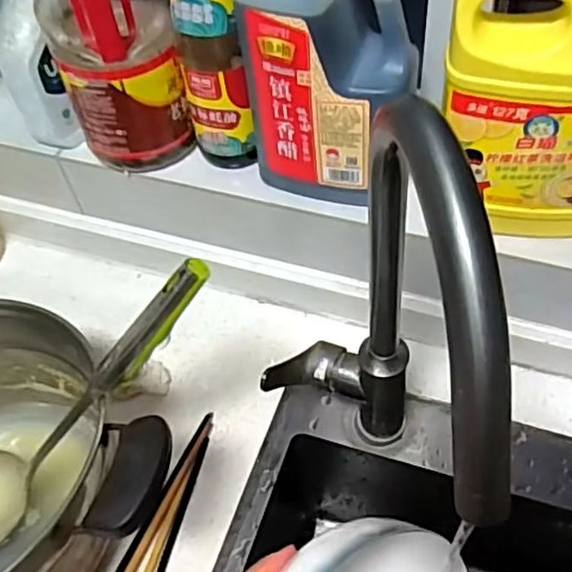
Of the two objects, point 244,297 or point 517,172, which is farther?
point 244,297

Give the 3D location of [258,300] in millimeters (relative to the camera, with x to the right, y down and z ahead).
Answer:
(-29, 15, 694)

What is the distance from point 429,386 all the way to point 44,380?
351 mm

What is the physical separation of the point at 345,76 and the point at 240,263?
0.250 m

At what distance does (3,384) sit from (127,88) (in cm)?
28.2

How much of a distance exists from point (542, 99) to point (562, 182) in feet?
0.267

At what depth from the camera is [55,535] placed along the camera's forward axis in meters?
0.425

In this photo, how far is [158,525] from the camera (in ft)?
1.837

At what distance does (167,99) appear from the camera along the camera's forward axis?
578 millimetres

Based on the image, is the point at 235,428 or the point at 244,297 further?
the point at 244,297

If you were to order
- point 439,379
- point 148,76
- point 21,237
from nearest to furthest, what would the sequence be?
point 148,76
point 439,379
point 21,237

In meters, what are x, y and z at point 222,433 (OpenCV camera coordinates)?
(-0.058, 0.135, 0.610)

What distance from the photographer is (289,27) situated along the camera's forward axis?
45.8cm

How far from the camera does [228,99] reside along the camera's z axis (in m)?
0.559

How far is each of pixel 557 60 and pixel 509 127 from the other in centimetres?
5.8

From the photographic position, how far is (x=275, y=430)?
1.989 ft

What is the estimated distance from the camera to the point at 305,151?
21.28 inches

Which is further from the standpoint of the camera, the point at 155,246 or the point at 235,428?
the point at 155,246

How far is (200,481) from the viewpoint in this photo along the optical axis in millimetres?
584

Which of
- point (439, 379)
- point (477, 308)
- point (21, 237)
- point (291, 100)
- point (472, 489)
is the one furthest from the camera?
point (21, 237)

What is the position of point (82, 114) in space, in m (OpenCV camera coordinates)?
(-0.178, -0.151, 0.582)

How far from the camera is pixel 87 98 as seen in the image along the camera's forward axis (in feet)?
1.834

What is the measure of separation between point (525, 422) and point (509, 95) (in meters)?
0.305
